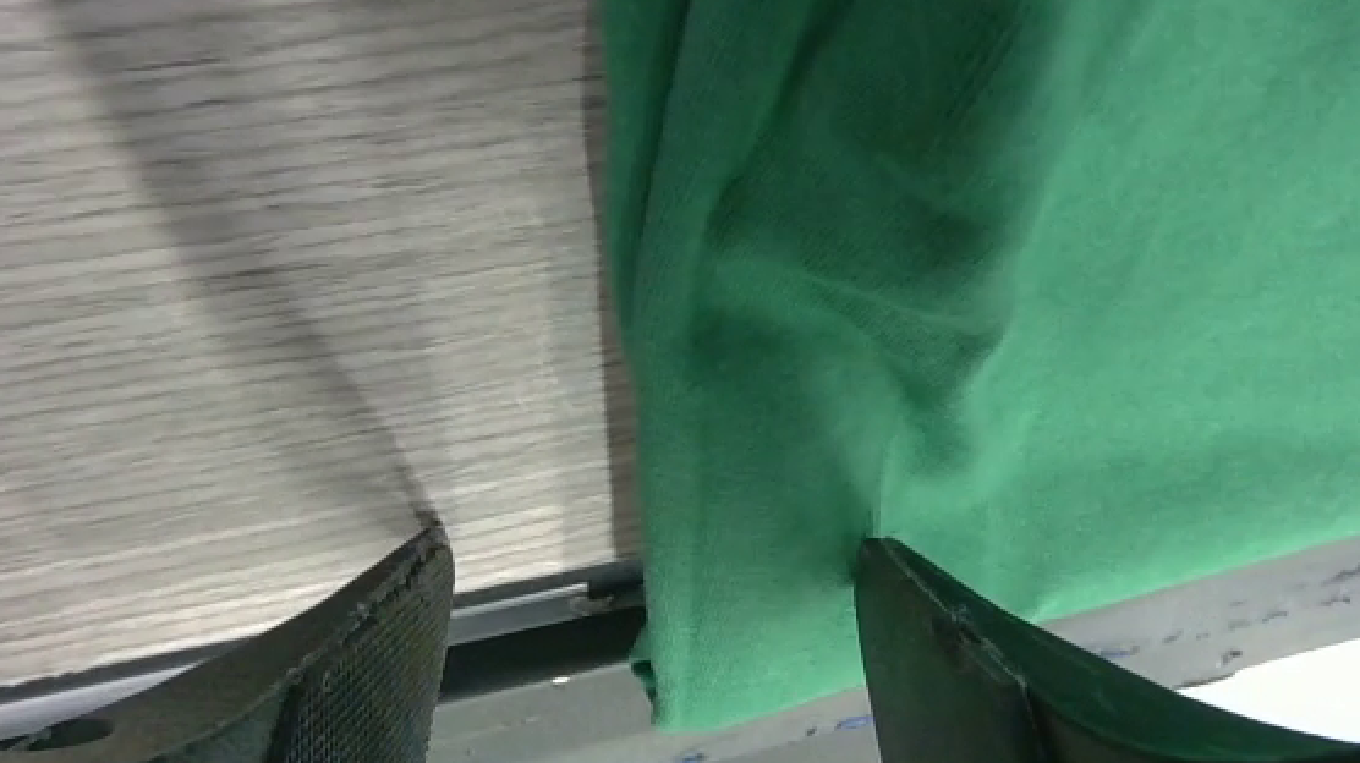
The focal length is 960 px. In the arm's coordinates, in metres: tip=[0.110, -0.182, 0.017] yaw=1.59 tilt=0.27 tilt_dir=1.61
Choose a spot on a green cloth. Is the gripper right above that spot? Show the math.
Green cloth: pixel (1035, 160)
Going straight down, the gripper lands at: (660, 546)
Error right in the picture ≈ 0.040 m
Error up in the picture ≈ 0.067 m
Picture right, in the arm's axes = (cos(yaw), sin(yaw)) = (cos(1.59), sin(1.59)) = (-0.019, 1.000)
Picture up, in the arm's axes = (-sin(yaw), cos(yaw)) = (-1.000, -0.019)
Move = error right × picture right + error up × picture up = 0.040 × (-0.019, 1.000) + 0.067 × (-1.000, -0.019) = (-0.068, 0.039) m
New position = tip + move = (0.110, -0.182) + (-0.068, 0.039) = (0.042, -0.143) m
Distance to move = √((-0.068)² + 0.039²) = 0.078 m
Lined up (within 0.02 m)? 0.078 ≥ 0.02, so no
